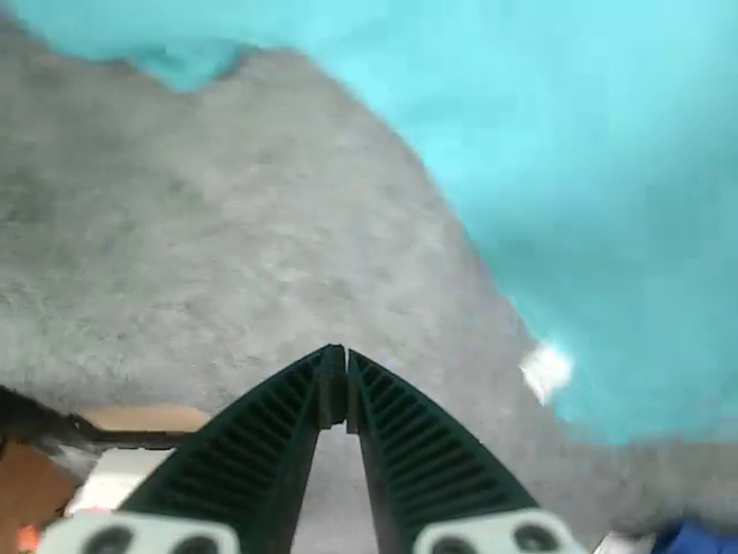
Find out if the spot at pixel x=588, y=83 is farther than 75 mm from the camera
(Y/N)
Y
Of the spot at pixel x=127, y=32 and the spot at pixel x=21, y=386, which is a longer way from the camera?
The spot at pixel x=21, y=386
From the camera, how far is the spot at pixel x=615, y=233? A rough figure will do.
Roughly 161 mm
